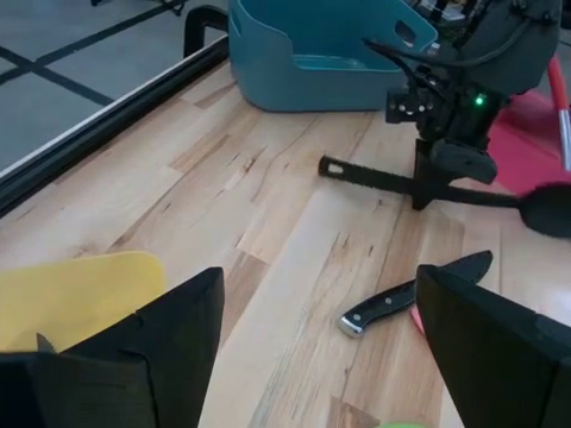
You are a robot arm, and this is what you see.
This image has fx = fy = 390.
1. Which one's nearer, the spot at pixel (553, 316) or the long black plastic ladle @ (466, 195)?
The spot at pixel (553, 316) is in front.
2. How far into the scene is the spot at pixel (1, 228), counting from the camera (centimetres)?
33.0 centimetres, roughly.
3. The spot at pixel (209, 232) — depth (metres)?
Approximately 0.372 metres.
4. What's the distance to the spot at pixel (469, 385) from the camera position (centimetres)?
Close to 8.1 centimetres.
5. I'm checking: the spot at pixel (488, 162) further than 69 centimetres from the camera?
No
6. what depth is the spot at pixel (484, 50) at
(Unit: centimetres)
Maybe 32.1 centimetres.
